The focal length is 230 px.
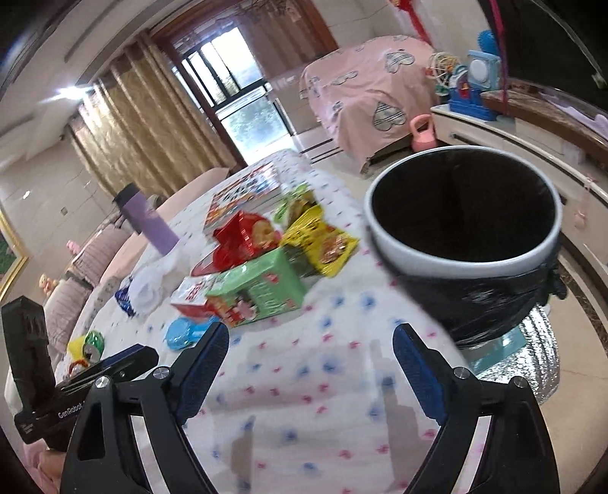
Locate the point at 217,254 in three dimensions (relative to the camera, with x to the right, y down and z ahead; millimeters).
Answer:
(-104, -7, 253)

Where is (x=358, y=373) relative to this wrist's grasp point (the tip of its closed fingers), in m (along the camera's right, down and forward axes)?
(0.033, 0.040, 0.015)

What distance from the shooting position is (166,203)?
6.181ft

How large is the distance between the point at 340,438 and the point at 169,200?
232.6 centimetres

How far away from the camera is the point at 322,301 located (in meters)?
0.205

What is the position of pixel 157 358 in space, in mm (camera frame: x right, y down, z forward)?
(-132, 85, 160)

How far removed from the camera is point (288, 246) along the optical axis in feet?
0.657

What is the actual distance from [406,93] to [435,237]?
123.5 cm

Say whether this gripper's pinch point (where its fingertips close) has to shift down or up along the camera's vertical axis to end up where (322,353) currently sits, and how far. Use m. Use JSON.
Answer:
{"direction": "down", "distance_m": 0.034}

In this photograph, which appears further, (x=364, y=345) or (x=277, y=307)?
(x=277, y=307)

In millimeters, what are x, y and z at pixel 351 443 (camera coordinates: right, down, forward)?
(26, 112, 110)

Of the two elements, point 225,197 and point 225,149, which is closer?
point 225,197

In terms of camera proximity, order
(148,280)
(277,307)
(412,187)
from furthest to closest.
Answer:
(148,280) → (412,187) → (277,307)

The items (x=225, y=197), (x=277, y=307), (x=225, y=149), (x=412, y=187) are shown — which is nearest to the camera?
(x=277, y=307)

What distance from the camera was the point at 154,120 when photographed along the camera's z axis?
63.67 inches

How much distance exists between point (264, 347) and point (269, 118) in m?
3.766

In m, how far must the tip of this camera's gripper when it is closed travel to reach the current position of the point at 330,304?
0.071

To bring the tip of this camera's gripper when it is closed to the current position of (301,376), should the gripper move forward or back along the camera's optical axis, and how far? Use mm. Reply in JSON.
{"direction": "forward", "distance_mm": 31}

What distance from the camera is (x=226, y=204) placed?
428 mm

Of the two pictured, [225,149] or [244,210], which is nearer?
[244,210]

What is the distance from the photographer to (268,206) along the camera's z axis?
1.238ft

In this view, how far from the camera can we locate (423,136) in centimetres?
114.7

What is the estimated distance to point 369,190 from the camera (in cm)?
23.4

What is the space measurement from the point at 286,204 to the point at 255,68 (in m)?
3.660

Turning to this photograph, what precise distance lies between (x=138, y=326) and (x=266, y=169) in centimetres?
40.8

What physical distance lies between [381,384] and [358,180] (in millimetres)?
1392

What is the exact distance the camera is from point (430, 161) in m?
0.249
